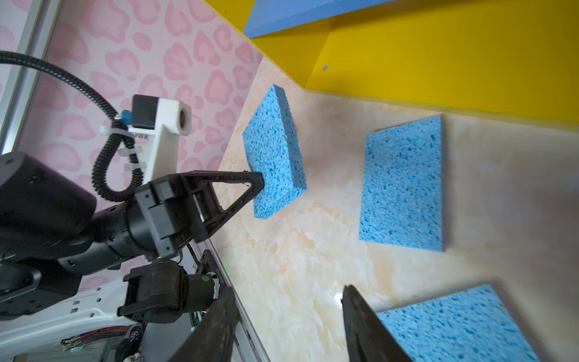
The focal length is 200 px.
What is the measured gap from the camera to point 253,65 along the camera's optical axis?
642mm

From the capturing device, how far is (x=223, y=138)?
2.164 feet

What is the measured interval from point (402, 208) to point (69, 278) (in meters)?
0.337

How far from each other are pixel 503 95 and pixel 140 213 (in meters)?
0.335

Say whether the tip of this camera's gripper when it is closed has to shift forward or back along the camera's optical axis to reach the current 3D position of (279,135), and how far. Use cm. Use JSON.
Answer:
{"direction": "forward", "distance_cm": 10.3}

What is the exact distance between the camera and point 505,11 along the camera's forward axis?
180mm

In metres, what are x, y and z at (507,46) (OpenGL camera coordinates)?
(0.188, 0.108, -0.173)

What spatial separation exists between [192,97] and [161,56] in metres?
0.109

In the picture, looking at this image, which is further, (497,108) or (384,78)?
(384,78)

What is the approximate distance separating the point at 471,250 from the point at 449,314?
0.051m

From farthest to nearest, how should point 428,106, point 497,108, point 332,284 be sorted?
1. point 332,284
2. point 428,106
3. point 497,108

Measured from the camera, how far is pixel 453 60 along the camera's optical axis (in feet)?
0.662

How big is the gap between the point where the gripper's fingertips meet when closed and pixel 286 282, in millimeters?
222

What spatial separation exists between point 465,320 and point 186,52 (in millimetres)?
695

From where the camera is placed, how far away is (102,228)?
194mm

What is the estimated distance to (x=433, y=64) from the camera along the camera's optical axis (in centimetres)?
21.5

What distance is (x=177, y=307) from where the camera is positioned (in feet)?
1.107

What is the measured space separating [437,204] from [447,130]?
0.246 feet

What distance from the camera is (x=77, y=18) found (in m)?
0.419

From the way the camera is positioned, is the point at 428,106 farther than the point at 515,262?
Yes

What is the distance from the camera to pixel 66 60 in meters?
0.428

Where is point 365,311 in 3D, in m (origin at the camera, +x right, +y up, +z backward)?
(0.029, -0.045, -0.075)

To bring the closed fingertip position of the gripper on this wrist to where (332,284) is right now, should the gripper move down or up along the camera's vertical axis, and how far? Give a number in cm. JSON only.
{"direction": "down", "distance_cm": 6.6}

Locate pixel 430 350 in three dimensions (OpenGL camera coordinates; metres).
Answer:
(0.112, -0.123, -0.159)

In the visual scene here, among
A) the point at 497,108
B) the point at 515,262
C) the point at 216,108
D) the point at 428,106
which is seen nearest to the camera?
the point at 515,262

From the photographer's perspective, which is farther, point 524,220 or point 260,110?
point 260,110

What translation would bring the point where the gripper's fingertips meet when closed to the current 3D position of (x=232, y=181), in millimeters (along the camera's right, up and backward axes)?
(-58, 51, -121)
